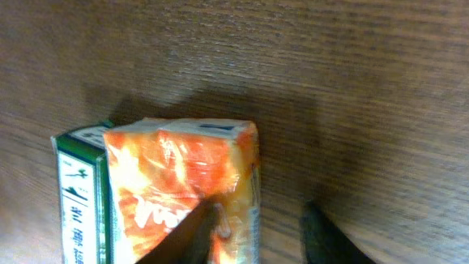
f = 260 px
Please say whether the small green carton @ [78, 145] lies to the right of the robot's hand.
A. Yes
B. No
B
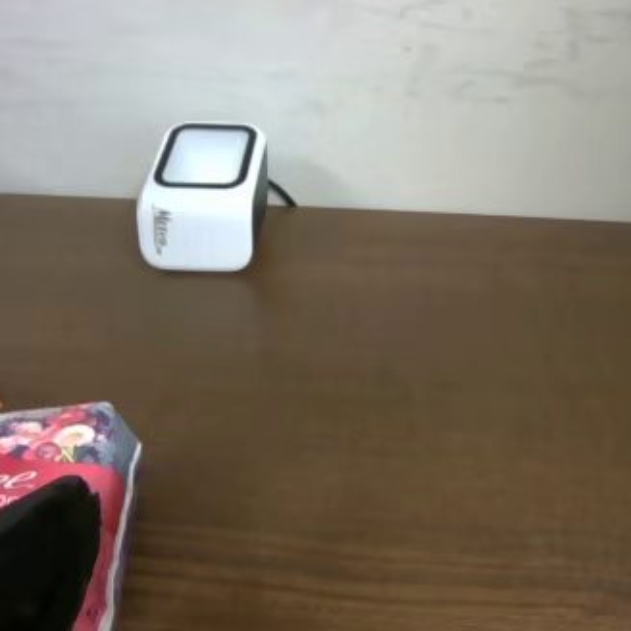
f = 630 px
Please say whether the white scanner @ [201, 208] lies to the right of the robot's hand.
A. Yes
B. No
B
